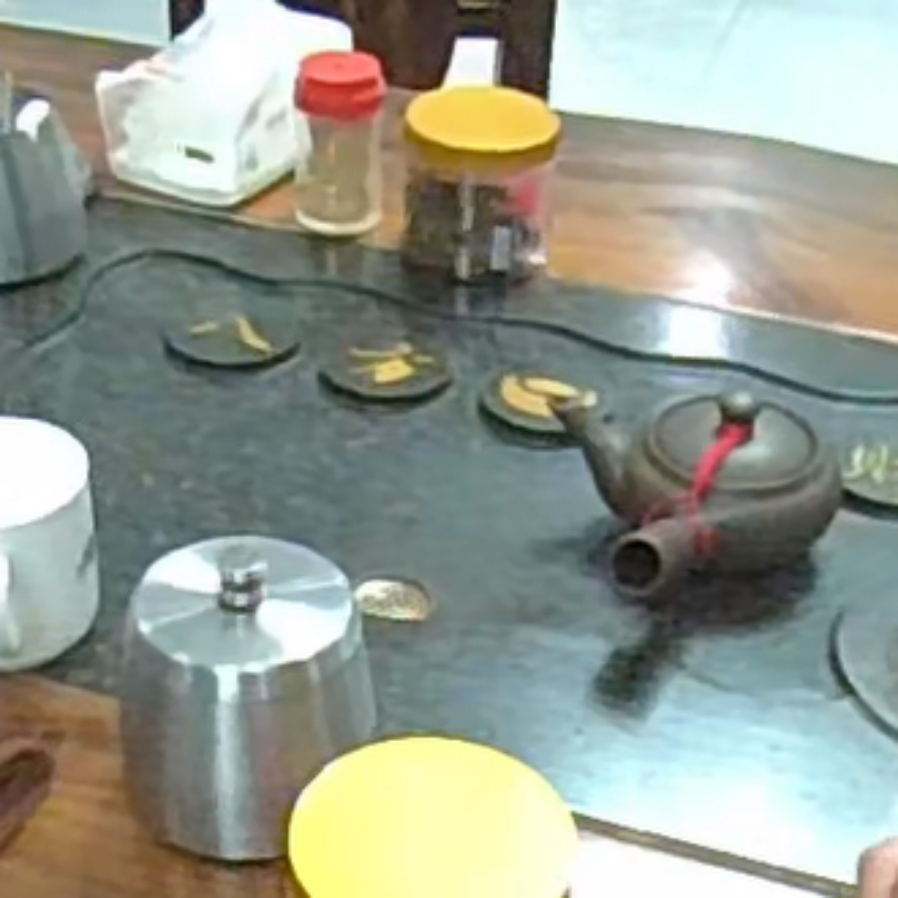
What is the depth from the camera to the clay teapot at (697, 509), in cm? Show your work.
Edges: (591, 479), (843, 479)
Real size parallel to the image plane ≈ 11.1 cm
Apparent size = 843 − 591 = 252 px
Focal length ≈ 1620 px
Distance from the camera = focal length × real size / apparent size = 1620 × 11.1 / 252 = 71.4 cm
